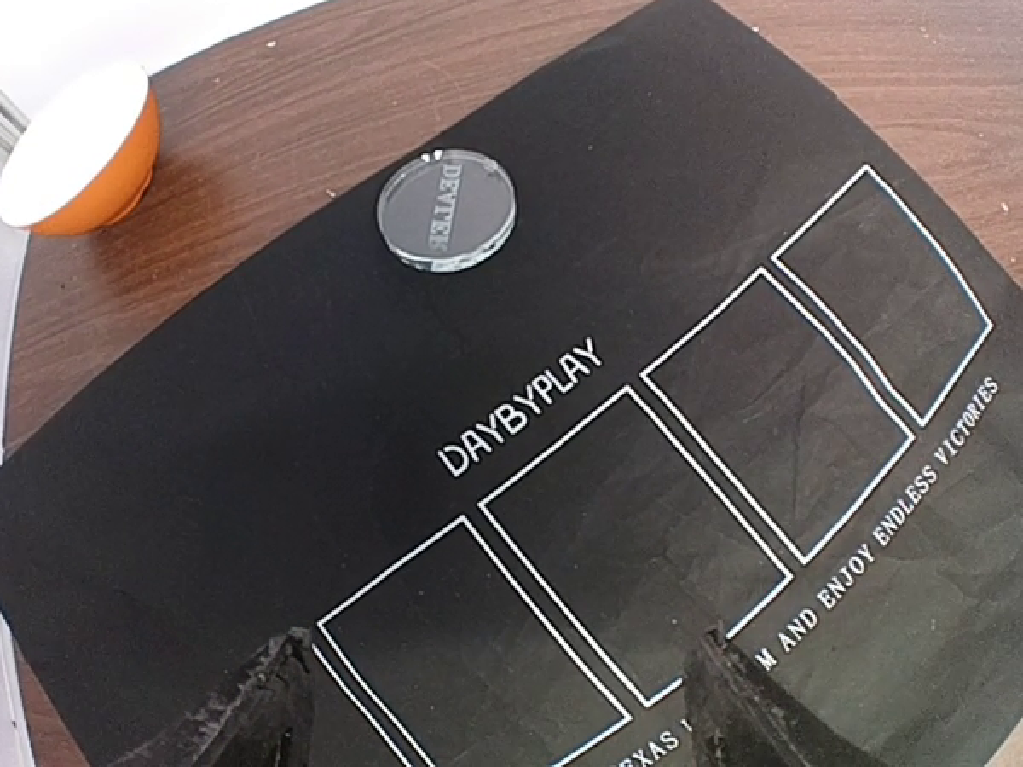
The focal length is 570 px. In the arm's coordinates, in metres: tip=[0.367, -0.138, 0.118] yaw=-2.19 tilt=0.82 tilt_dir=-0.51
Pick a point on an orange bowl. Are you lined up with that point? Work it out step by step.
Orange bowl: pixel (80, 162)
Spot straight below the gripper: (535, 630)
Gap right in the image ≈ -0.227 m
Gap up in the image ≈ 0.204 m
Image right, in the arm's axes = (cos(yaw), sin(yaw)) = (cos(-2.19), sin(-2.19)) = (-0.580, -0.814)
Image up, in the arm's axes = (-sin(yaw), cos(yaw)) = (0.814, -0.580)
Move = gap right × image right + gap up × image up = -0.227 × (-0.580, -0.814) + 0.204 × (0.814, -0.580) = (0.298, 0.066) m
Target = tip + move = (0.367, -0.138) + (0.298, 0.066) = (0.665, -0.072) m
Distance to move = √(0.298² + 0.066²) = 0.305 m
Lined up (within 0.02 m)? 0.305 ≥ 0.02, so no
